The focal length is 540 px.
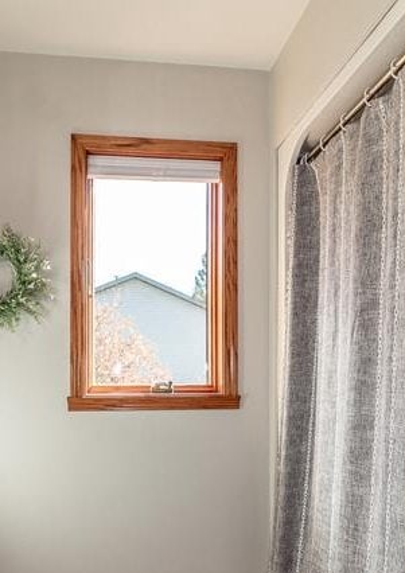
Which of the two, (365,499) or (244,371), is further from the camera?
(244,371)

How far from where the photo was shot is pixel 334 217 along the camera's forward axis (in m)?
1.85

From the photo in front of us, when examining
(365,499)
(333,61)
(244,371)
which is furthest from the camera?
(244,371)

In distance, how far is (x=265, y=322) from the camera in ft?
7.70

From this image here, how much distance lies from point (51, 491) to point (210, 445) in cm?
68

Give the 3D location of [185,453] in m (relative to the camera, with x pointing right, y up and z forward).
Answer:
(-0.07, -0.70, 2.18)

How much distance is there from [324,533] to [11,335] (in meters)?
1.36

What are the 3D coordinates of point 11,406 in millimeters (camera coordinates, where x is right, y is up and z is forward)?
(-760, -476, 2045)

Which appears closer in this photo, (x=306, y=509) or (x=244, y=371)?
(x=306, y=509)

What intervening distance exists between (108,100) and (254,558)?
6.57ft

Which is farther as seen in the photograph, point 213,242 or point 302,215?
point 213,242

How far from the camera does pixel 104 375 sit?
7.30ft

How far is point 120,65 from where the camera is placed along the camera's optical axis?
237 cm

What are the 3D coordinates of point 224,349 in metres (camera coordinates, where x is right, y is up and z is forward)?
(0.09, -0.27, 2.30)

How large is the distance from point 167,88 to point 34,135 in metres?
0.59

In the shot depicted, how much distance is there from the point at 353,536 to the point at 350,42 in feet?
4.59

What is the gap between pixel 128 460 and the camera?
212cm

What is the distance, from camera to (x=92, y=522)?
6.72 feet

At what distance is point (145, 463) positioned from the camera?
7.00ft

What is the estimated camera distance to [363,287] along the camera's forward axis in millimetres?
1578

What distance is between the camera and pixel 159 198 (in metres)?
2.41

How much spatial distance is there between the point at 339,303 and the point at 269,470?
2.90 ft

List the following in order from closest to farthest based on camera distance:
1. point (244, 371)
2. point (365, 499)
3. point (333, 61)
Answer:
point (365, 499) < point (333, 61) < point (244, 371)
